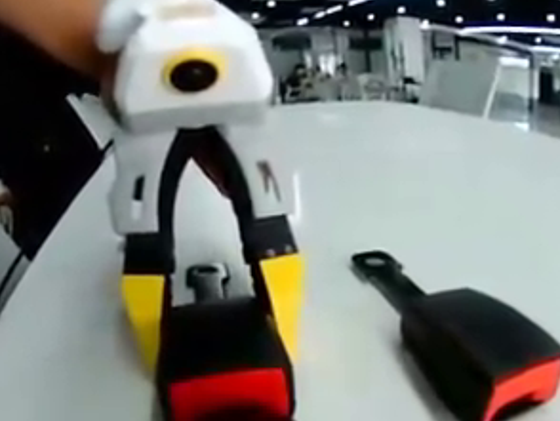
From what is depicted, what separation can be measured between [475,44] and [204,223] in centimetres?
662.3

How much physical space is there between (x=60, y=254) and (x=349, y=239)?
10.20 inches

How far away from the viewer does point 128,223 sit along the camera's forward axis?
0.613 ft

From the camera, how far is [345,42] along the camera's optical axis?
5.925m

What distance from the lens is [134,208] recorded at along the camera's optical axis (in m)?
0.189

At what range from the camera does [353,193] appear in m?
0.423

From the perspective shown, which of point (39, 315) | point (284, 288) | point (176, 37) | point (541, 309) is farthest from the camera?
point (39, 315)

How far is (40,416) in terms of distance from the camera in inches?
5.69

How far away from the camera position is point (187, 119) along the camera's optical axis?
192 millimetres

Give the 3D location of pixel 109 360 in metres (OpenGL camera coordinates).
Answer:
(-0.088, -0.075, -0.183)

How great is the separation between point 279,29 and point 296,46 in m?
0.382

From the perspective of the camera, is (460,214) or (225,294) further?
(460,214)

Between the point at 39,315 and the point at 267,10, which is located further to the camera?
the point at 267,10

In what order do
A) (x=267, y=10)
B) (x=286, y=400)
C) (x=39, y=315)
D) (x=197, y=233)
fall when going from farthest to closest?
(x=267, y=10) > (x=197, y=233) > (x=39, y=315) > (x=286, y=400)

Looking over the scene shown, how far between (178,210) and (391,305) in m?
0.261

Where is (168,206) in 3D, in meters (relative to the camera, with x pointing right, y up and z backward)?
(-0.057, 0.003, -0.203)

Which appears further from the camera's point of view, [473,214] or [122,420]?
[473,214]

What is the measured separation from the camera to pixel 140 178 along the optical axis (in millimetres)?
195

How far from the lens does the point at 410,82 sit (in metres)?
5.077

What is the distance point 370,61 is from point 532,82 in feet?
8.367

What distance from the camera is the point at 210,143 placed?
0.218 meters

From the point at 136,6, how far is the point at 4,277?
0.259 meters

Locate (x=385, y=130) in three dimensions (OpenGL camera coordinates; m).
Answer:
(0.231, 0.184, -0.859)
